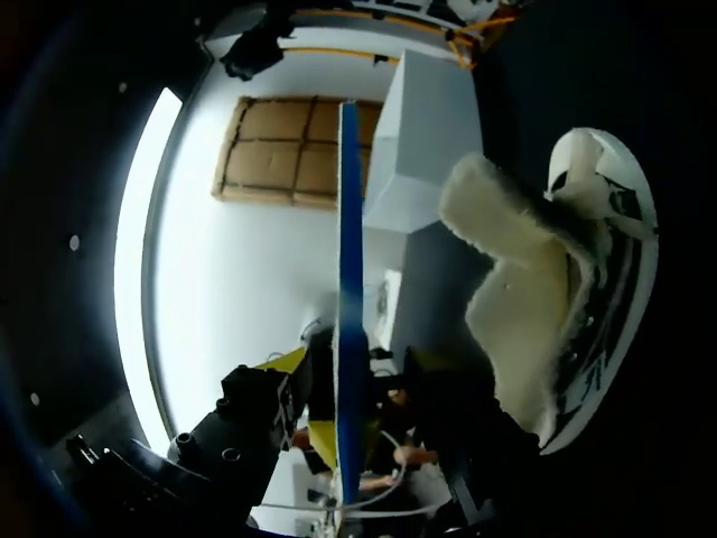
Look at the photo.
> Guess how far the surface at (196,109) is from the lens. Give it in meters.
1.432 m.
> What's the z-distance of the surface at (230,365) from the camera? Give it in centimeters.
151.3 cm.
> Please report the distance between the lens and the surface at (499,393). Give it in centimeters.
14.5 cm.
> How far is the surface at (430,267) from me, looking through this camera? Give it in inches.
19.1 in.
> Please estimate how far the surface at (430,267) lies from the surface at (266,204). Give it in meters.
1.325 m.
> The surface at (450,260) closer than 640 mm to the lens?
Yep.
